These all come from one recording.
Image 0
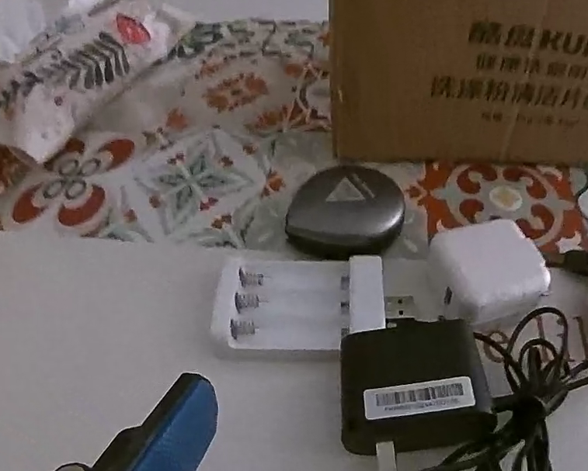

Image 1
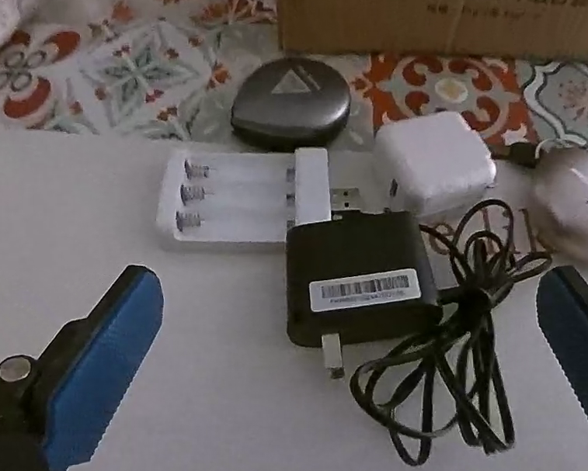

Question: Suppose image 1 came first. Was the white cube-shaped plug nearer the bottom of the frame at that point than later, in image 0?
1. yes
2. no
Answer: 2.

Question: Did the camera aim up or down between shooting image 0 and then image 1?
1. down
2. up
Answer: 1.

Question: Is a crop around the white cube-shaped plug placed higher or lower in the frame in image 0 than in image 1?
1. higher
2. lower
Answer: 2.

